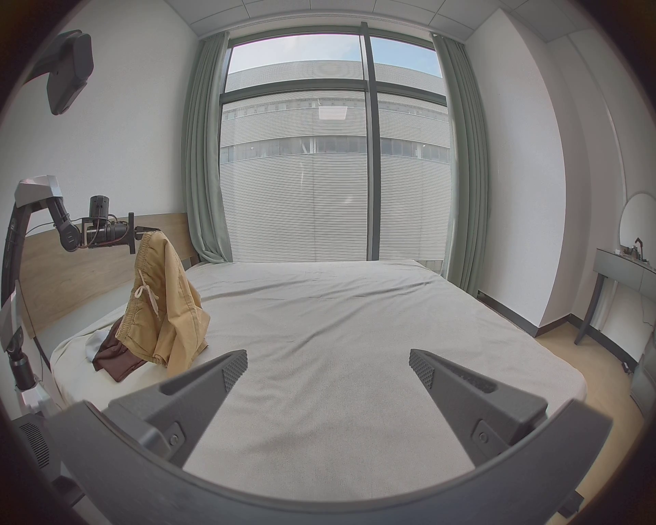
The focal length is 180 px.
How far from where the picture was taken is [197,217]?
127.6 cm

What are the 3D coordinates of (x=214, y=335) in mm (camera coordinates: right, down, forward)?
(-405, 256, 538)

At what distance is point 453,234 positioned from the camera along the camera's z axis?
134.9cm

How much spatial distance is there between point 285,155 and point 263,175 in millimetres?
263

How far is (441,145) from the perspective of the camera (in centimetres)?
126.6

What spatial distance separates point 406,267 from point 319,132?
4.461ft

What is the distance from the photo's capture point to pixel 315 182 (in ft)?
4.803

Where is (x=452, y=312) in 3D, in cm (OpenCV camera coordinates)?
(52.7, 20.9, 63.9)

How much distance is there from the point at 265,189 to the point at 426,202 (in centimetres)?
143.5

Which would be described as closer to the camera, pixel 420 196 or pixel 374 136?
pixel 374 136

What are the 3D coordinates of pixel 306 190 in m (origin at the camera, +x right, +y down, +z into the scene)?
(-0.185, -0.636, 1.478)

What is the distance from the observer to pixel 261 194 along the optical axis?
1471 millimetres

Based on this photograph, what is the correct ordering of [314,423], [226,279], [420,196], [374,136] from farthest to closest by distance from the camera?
[420,196] > [374,136] > [226,279] > [314,423]

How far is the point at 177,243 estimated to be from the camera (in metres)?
1.175

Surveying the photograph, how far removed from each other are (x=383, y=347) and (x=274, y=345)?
13.10 inches

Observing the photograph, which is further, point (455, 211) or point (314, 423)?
point (455, 211)

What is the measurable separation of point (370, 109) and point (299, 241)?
4.366 feet

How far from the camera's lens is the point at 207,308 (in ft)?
2.318

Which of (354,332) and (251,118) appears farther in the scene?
(251,118)

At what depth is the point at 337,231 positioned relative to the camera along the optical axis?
1.572 metres

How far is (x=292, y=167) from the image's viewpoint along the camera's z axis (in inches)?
55.99

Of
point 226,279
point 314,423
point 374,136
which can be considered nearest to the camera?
point 314,423

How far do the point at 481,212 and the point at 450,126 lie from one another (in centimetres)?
82.9
